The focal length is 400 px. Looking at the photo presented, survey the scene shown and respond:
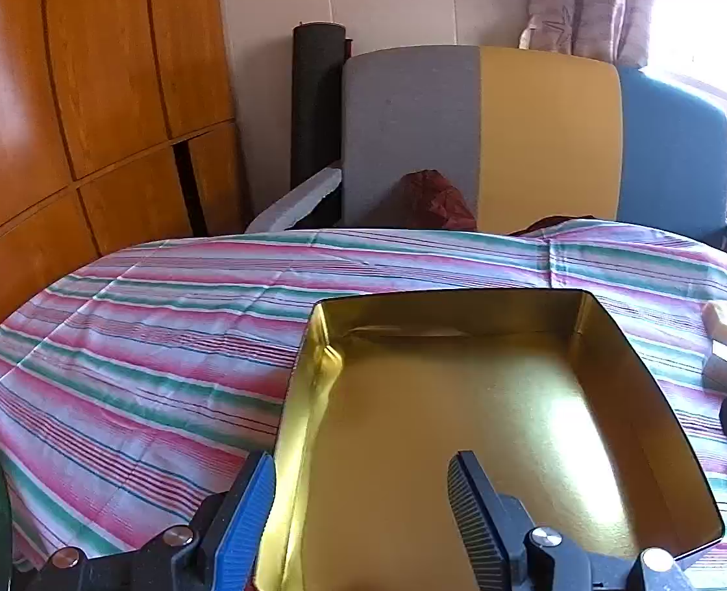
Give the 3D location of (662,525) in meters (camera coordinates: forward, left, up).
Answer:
(0.187, -0.215, -0.152)

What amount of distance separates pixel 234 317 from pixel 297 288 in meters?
0.090

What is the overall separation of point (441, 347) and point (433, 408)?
7.9 centimetres

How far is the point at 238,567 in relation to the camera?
7.0 centimetres

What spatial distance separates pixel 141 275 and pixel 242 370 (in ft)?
1.194

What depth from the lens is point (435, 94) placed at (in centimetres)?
95.7

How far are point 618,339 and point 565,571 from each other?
305 mm

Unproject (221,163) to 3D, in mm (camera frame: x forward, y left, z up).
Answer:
(1306, 499, 480)

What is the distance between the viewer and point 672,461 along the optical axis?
0.203 metres

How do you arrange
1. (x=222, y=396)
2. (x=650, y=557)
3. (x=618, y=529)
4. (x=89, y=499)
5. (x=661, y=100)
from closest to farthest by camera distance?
1. (x=650, y=557)
2. (x=618, y=529)
3. (x=89, y=499)
4. (x=222, y=396)
5. (x=661, y=100)

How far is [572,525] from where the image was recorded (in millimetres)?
210

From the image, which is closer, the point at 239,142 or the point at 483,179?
the point at 483,179

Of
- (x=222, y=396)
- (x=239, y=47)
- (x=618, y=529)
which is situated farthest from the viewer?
(x=239, y=47)

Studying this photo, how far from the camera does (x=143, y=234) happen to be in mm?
1018

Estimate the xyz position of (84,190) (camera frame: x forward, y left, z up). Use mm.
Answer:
(795, 685, 288)

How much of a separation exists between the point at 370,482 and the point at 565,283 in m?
0.367

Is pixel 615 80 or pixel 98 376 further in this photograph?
pixel 615 80

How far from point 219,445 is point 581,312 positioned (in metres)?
0.364

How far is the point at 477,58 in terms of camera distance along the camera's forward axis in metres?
0.896

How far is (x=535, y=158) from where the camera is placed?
0.917m

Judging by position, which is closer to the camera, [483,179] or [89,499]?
[89,499]

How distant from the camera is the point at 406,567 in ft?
0.667

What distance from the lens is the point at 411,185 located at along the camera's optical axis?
1021 mm
